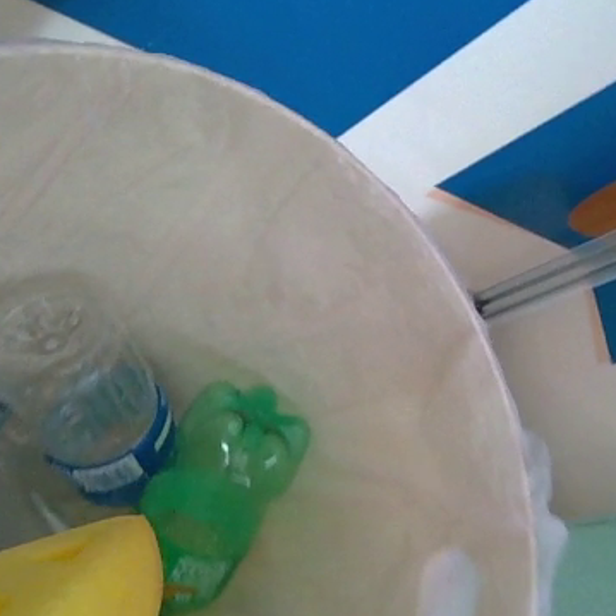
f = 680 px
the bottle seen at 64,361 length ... 11.0 centimeters
